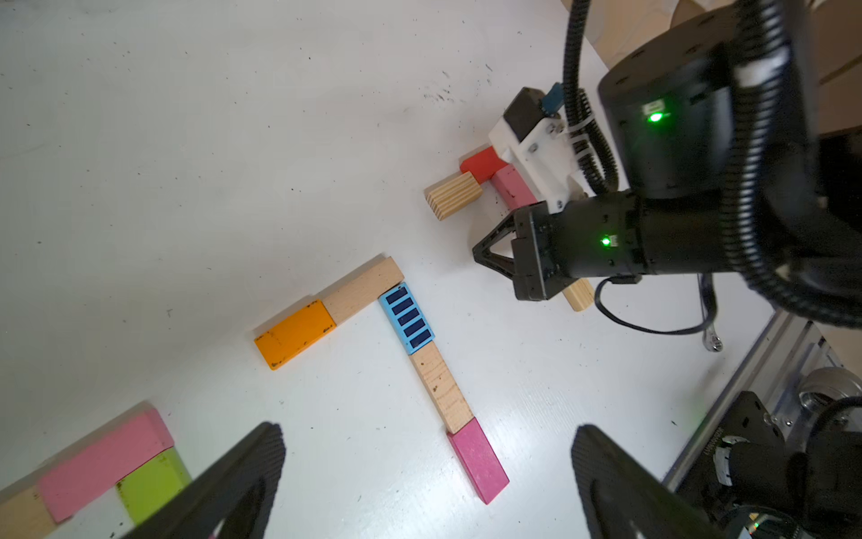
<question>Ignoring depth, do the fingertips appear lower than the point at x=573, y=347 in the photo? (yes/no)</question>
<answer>Yes.</answer>
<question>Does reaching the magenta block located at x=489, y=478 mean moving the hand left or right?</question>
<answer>right</answer>
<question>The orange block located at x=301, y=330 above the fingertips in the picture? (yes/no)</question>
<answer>Yes.</answer>
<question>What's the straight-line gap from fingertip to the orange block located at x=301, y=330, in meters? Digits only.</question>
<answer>0.188</answer>
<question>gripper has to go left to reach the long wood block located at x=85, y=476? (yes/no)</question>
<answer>Yes.</answer>
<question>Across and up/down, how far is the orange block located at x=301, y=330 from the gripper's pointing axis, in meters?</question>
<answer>0.107 to the left, 0.068 down</answer>
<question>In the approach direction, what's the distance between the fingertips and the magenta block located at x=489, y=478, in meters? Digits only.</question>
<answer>0.093</answer>
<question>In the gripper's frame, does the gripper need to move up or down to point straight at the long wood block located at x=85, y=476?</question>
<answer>down</answer>
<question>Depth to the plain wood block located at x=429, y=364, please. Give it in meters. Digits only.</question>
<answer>0.272</answer>
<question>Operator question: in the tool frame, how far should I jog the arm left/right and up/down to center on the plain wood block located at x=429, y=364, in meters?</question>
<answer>0.001 to the left, 0.107 down</answer>
